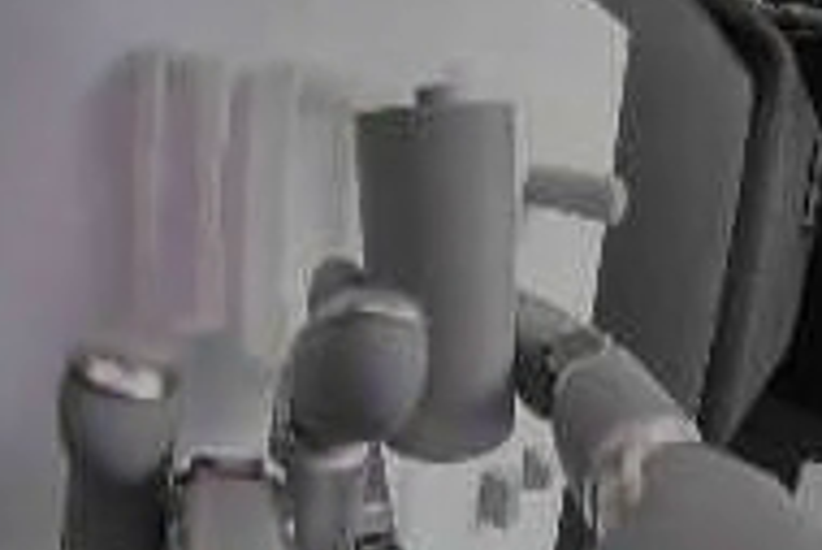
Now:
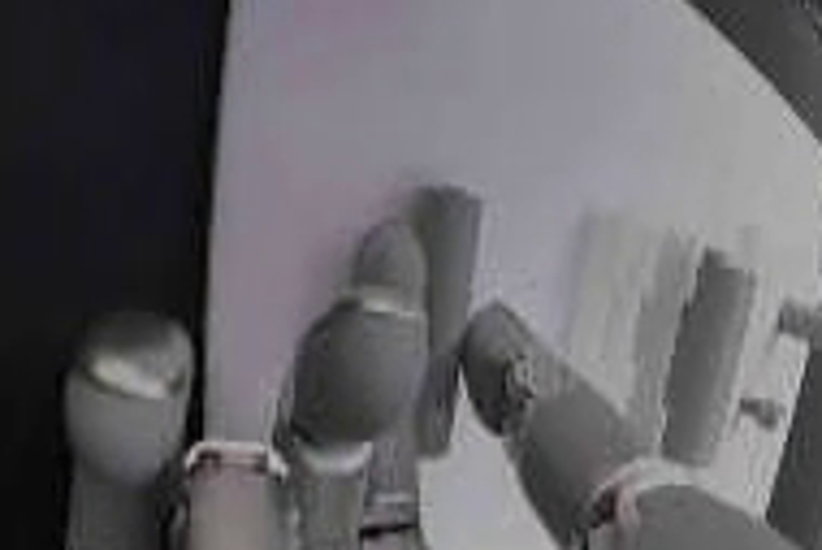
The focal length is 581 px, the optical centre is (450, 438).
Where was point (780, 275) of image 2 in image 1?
[531, 140]
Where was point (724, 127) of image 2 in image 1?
out of view
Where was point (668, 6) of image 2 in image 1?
out of view
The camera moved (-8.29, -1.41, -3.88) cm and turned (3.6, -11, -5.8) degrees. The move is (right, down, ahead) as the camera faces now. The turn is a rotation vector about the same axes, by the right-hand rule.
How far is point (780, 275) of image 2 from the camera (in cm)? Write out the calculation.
Same point in image 1: (531, 140)
Lens distortion: too large to triangulate
Depth ≈ 27.2 cm
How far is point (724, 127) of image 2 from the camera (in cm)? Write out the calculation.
Same point in image 1: out of view, so can't triangulate
Depth ≈ 20.1 cm
